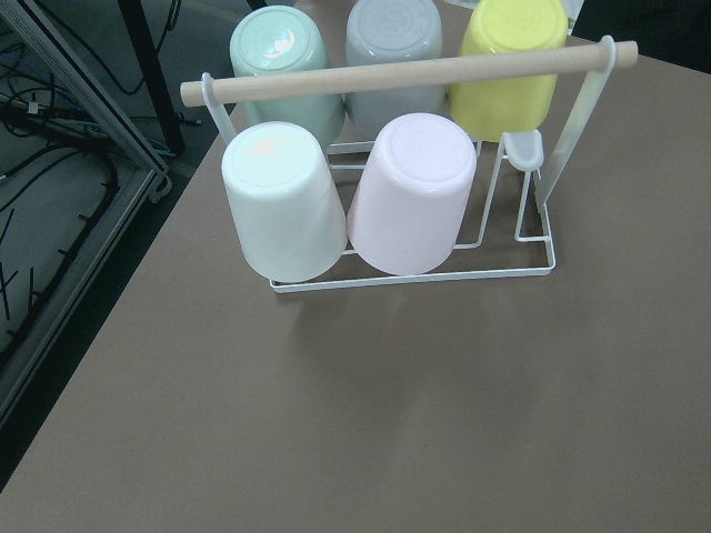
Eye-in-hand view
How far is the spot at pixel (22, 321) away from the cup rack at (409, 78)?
129.2 centimeters
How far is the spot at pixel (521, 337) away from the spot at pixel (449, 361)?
5.9 centimeters
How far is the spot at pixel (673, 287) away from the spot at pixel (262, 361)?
32.7 centimeters
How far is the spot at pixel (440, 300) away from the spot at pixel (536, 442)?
12.5 centimeters
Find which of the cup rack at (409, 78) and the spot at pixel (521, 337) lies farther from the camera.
The spot at pixel (521, 337)
